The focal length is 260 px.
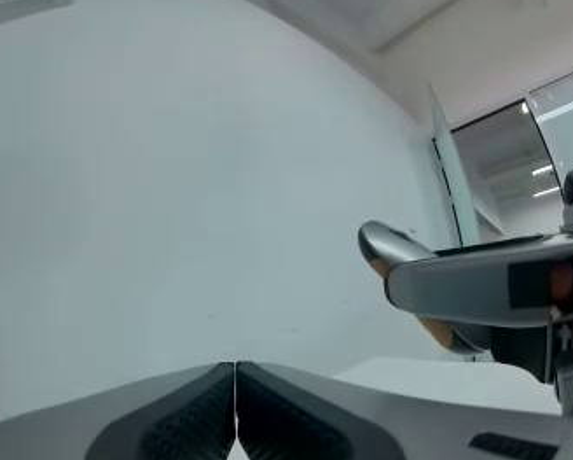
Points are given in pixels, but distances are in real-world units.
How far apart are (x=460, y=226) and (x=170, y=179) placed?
7.281 ft

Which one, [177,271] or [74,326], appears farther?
[177,271]

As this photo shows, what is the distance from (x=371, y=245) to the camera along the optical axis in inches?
5.90

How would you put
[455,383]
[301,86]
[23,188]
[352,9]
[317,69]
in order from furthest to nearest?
[352,9] > [317,69] > [301,86] > [455,383] > [23,188]

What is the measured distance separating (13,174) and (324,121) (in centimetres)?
113.2

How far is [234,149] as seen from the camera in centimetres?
78.1

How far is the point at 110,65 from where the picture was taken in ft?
1.84

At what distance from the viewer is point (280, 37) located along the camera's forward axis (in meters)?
1.13

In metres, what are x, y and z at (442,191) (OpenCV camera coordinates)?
(1.307, -0.321, 2.104)

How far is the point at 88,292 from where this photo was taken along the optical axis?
43.7 cm

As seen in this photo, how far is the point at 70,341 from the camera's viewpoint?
0.39 meters

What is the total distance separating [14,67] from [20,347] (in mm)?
665

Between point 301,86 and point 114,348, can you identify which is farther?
point 301,86

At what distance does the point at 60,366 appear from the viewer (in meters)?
0.36

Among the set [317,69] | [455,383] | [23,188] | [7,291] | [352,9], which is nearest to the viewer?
[7,291]

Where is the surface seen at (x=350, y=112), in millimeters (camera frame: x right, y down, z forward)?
(347, -613, 1346)

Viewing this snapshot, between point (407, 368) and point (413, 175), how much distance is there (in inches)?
55.12

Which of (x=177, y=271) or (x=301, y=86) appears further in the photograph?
(x=301, y=86)

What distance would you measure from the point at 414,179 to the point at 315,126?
97.9 cm

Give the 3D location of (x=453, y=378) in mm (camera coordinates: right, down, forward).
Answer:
(382, 320, 507)

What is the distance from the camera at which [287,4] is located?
1.58 metres

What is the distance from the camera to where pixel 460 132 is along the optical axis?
2.32 metres

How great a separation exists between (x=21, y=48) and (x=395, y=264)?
909 mm
